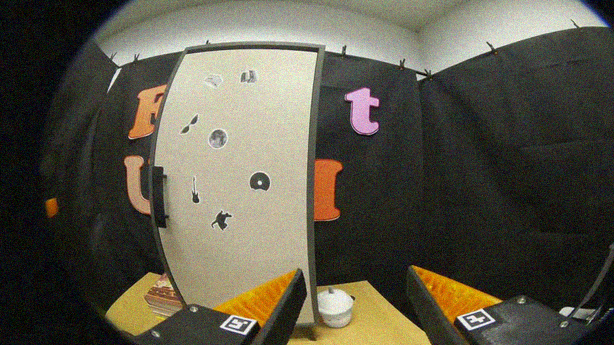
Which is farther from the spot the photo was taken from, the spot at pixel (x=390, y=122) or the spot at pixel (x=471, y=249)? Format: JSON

{"result": "spot at pixel (x=390, y=122)"}

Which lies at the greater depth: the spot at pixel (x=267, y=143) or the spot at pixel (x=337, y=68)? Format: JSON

{"result": "spot at pixel (x=337, y=68)"}

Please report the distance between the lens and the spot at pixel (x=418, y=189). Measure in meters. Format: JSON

{"result_m": 1.188}

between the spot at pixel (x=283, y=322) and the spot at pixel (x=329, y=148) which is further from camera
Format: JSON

{"result": "spot at pixel (x=329, y=148)"}

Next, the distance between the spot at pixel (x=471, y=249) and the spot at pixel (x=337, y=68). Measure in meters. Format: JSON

{"result_m": 1.343}

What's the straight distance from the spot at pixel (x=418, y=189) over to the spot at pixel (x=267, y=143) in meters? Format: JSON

{"result_m": 1.094}

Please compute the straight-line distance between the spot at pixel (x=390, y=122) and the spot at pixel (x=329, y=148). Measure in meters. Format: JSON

{"result_m": 0.432}

